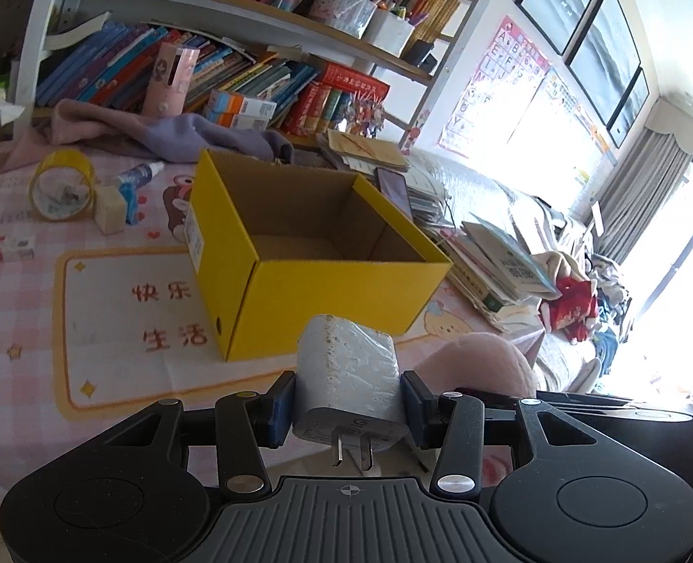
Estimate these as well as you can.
Check whether the distance from the camera to the yellow box located at 312,292 exceeds 50 cm.

No.

How far does the camera sit from the tape roll?

Roughly 35.3 cm.

Let me know the depth of the point at 504,248.

Roughly 68.2 cm.

The point at 490,133 or the white plug adapter: which one is farther away from the camera?

The point at 490,133.

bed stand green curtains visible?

No.

